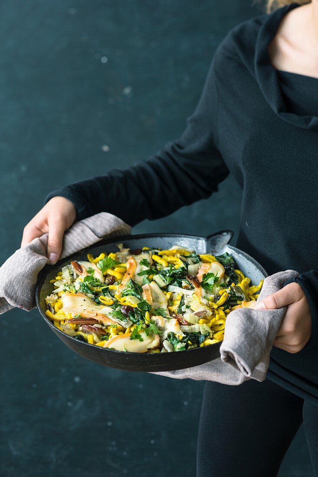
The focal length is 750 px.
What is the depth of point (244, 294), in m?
0.997
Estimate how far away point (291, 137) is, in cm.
106.8
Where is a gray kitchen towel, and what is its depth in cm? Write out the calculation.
Position in the image: (244, 341)
Endpoints: (211, 380), (298, 274)
Apparent size = sqrt((298 - 211)^2 + (380 - 274)^2) = 137 px
True size: about 15.8 cm
Depth = focal length * true size / apparent size = 750 * 15.8 / 137 = 86.5 cm
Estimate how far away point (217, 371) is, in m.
0.982
